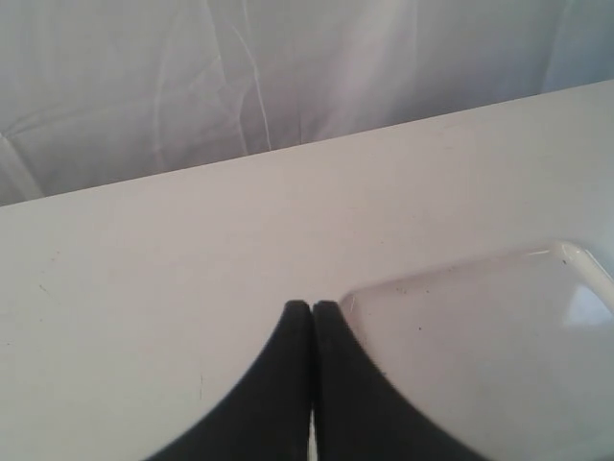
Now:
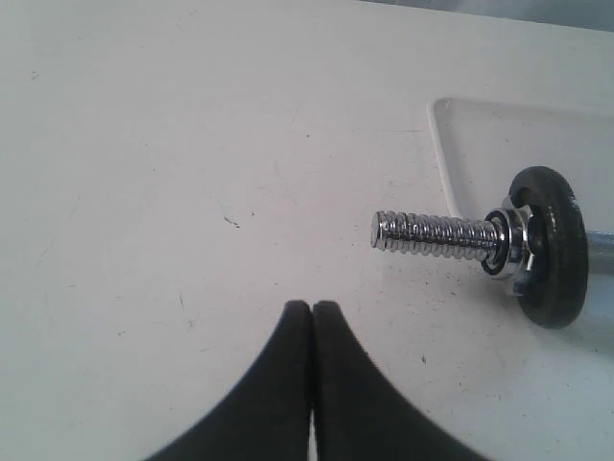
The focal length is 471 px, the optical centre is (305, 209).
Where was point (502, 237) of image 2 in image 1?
out of view
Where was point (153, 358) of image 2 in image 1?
out of view
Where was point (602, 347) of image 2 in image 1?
out of view
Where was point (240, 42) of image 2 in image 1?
[127, 291]
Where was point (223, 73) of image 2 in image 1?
[117, 358]
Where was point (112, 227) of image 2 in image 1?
out of view
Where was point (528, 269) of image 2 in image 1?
out of view
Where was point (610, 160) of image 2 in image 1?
[524, 329]
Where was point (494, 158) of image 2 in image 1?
[419, 380]
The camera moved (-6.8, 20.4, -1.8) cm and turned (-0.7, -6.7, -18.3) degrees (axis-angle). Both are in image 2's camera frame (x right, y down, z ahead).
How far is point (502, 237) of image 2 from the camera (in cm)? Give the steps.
Match in image 1: out of view, so can't triangulate
Estimated depth ~ 24.4 cm
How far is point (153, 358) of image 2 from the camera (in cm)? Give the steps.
Match in image 1: out of view, so can't triangulate
Estimated depth ~ 22.9 cm
